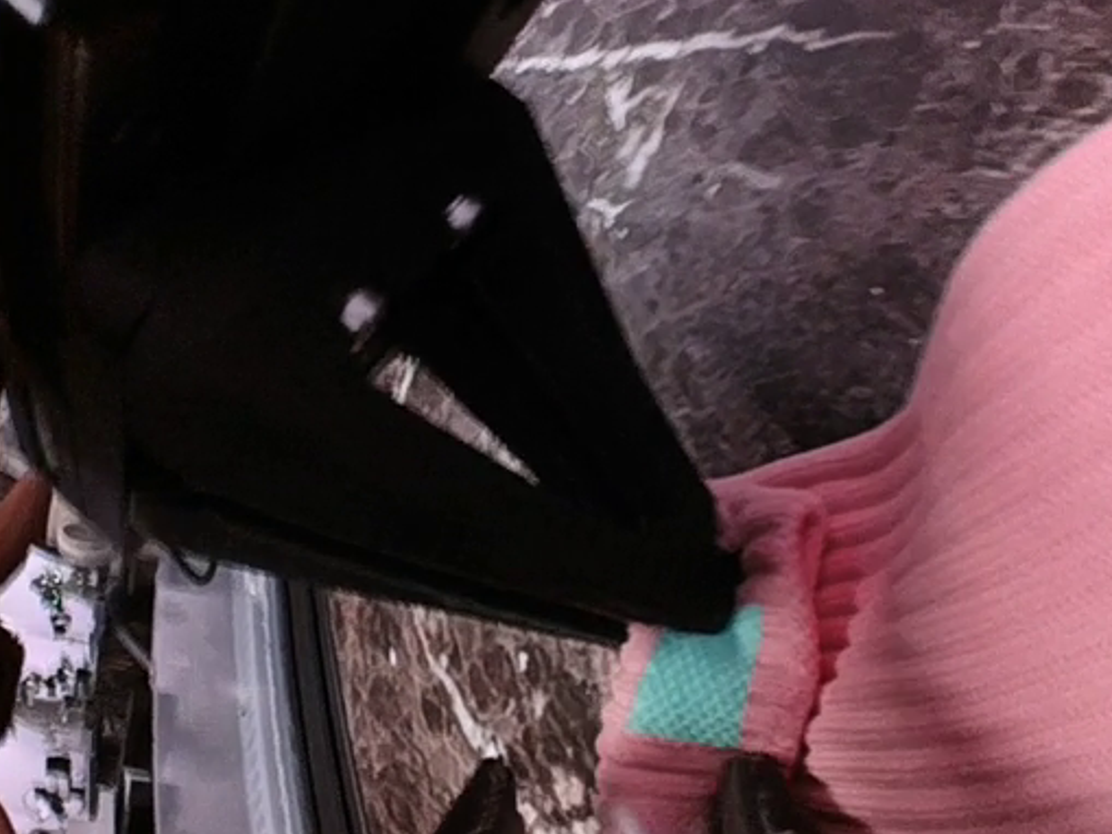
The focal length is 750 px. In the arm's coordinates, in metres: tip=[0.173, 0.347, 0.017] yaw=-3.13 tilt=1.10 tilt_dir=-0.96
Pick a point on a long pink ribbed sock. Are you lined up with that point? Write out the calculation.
Long pink ribbed sock: pixel (1071, 590)
Where the gripper would land if it went straight down: (628, 792)
Error right in the image ≈ 0.058 m
Error up in the image ≈ 0.021 m
Image right, in the arm's axes = (cos(yaw), sin(yaw)) = (cos(-3.13), sin(-3.13)) = (-1.000, -0.012)
Image up, in the arm's axes = (-sin(yaw), cos(yaw)) = (0.012, -1.000)
Move = error right × image right + error up × image up = 0.058 × (-1.000, -0.012) + 0.021 × (0.012, -1.000) = (-0.058, -0.022) m
Target = tip + move = (0.173, 0.347) + (-0.058, -0.022) = (0.115, 0.325) m
Distance to move = √((-0.058)² + (-0.022)²) = 0.062 m
Lined up (within 0.02 m)? 0.062 ≥ 0.02, so no
